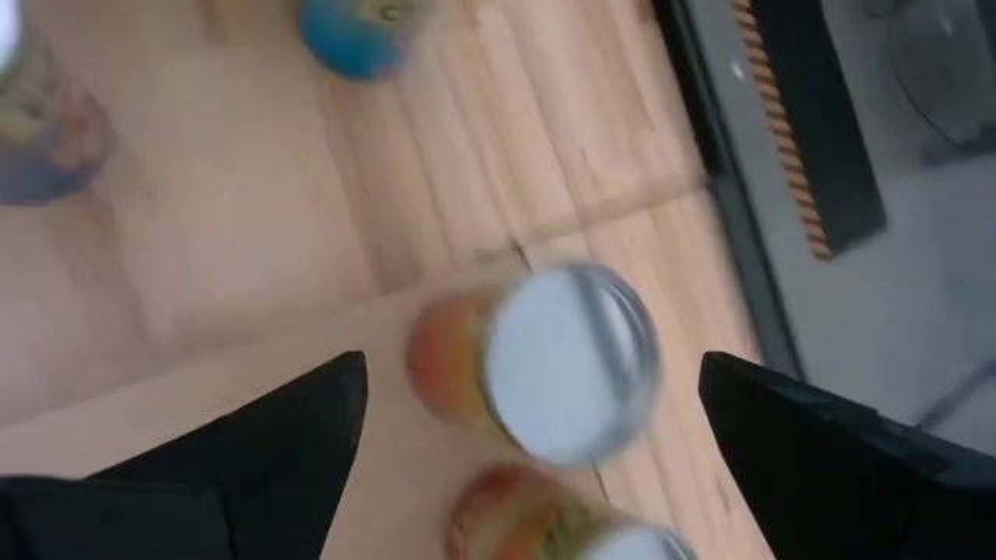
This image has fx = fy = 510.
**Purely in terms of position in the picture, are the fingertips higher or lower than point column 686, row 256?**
The fingertips are lower in the picture.

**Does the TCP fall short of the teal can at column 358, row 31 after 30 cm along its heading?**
nope

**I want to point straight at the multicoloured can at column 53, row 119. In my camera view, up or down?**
Move the hand up.

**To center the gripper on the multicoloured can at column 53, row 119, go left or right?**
Pretty sure it's left.

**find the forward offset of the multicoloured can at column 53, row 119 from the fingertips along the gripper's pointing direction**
Roughly 9.4 cm ahead of the tips.

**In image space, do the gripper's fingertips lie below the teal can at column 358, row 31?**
Yep.

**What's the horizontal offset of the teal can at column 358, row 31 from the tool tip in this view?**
7.8 cm left, roughly.

